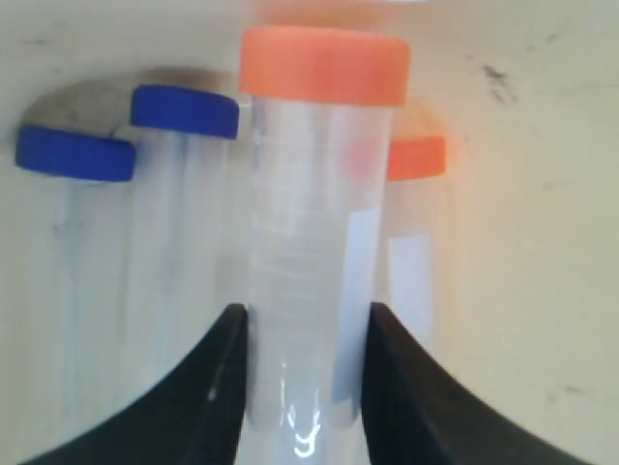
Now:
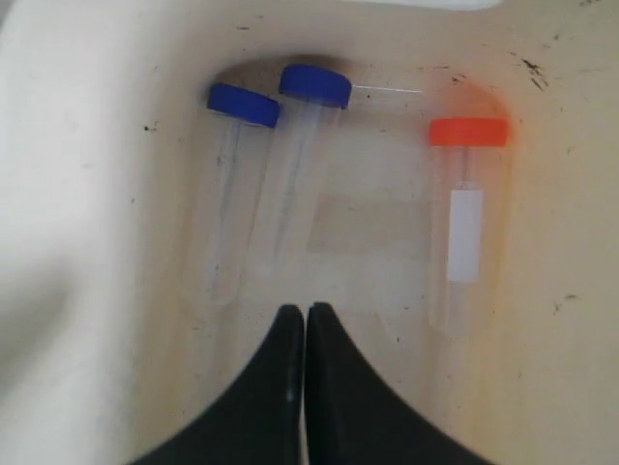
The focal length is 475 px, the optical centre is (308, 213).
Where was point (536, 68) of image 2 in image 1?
[503, 77]
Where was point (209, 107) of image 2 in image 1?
[19, 163]
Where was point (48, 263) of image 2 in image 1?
out of view
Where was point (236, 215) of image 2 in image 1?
[95, 306]
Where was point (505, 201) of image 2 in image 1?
[449, 234]
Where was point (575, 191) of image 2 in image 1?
[567, 241]
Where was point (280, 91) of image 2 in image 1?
[133, 123]
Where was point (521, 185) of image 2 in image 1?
[473, 218]
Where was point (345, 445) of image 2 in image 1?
on the gripper
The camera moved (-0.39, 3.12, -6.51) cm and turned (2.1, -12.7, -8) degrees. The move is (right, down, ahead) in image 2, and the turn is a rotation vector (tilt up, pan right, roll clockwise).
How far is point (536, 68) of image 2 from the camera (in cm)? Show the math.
Match in image 1: (503, 77)
Lens distortion: small
With the camera's turn undone = (503, 77) rotated by (-2.1, 12.7, 8) degrees = (657, 119)
Disparity in x = 657 - 536 = 121 px
Pixels from centre = 657 - 308 = 349 px
Depth = (focal length * move right - pixels from centre * move ahead) / disparity = (475 * (-0.39) - 349 * (-6.51)) / 121 = (-185.25 - (-2271.99)) / 121 = 2086.74 / 121 = 17.2 cm
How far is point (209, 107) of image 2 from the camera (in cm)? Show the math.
Match in image 1: (19, 163)
Lens distortion: small
With the camera's turn undone = (19, 163) rotated by (-2.1, 12.7, 8) degrees = (156, 156)
Disparity in x = 156 - 209 = -53 px
Pixels from centre = 156 - 308 = -152 px
Depth = (focal length * move right - pixels from centre * move ahead) / disparity = (475 * (-0.39) - (-152) * (-6.51)) / (-53) = (-185.25 - 989.52) / (-53) = -1174.77 / (-53) = 22.2 cm
